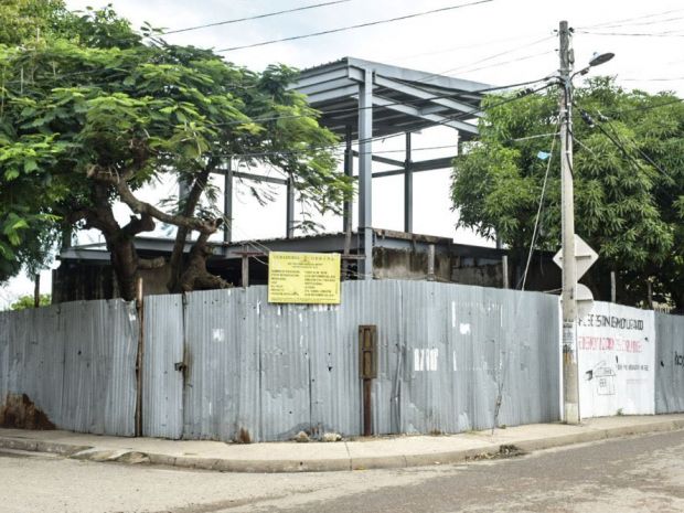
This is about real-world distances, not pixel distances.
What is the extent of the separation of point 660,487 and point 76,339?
33.8 feet

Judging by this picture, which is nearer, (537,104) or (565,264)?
(565,264)

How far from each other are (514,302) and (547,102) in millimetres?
7324

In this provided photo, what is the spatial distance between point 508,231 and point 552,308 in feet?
11.6

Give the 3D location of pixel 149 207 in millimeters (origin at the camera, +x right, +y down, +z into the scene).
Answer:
(-3554, -896, 14836)

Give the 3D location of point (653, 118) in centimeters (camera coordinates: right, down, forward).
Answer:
(762, -337, 1964)

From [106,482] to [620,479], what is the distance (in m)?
5.96

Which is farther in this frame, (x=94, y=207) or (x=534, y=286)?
(x=534, y=286)

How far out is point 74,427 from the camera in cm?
1449

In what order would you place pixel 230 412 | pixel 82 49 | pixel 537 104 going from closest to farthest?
pixel 230 412
pixel 82 49
pixel 537 104

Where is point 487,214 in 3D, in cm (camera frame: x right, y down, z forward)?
(359, -104, 1991)

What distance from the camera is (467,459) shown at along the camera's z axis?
11469 mm

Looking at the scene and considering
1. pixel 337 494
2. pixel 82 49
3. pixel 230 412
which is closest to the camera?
pixel 337 494

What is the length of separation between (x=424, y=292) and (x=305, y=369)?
2.31 m

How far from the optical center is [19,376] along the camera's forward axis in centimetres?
1609

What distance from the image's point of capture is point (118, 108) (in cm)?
1261

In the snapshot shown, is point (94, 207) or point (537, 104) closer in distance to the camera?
point (94, 207)

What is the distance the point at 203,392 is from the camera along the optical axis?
12758 mm

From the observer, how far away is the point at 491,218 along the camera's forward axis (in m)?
19.7

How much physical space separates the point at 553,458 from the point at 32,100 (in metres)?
9.99

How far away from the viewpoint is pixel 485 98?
20531 mm

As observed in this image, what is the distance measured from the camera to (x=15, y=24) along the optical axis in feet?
52.4

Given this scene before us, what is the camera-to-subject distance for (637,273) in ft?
72.6
